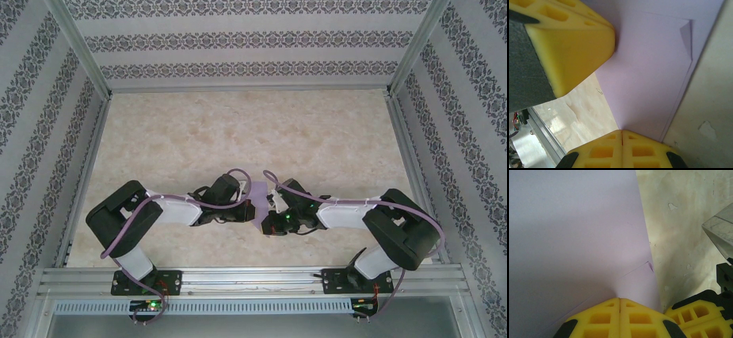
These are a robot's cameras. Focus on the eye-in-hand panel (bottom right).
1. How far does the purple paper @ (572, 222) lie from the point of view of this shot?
Approximately 0.074m
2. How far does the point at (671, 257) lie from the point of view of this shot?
Approximately 0.137m
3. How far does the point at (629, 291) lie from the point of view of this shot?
Approximately 0.104m
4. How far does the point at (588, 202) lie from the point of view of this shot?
Approximately 0.079m
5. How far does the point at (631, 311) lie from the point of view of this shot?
Approximately 0.072m
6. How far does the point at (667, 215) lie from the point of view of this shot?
Approximately 0.128m
